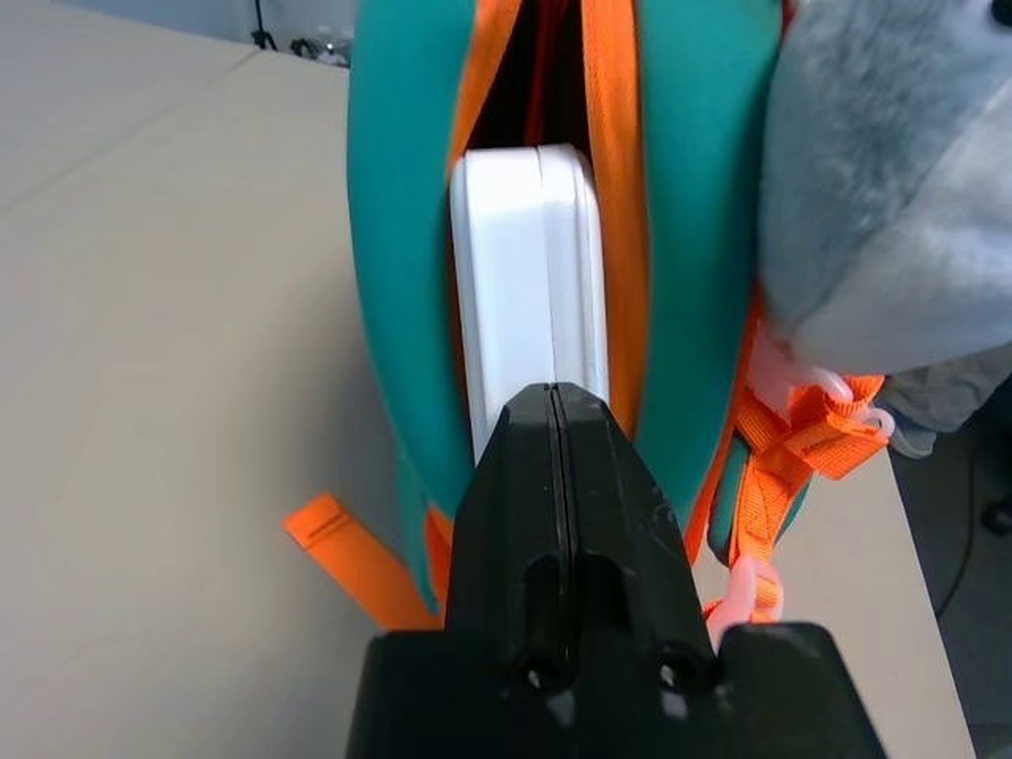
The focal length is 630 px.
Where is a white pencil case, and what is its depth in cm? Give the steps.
Location: (532, 279)
Edge pixels: (461, 308), (602, 295)
Apparent size = sqrt((602 - 461)^2 + (308 - 295)^2) = 142 px
Actual size ≈ 2.6 cm
Distance from the camera = focal length * actual size / apparent size = 630 * 2.6 / 142 = 11.5 cm
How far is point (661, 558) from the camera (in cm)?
7.5
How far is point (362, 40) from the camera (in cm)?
11.9
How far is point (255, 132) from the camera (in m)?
0.519
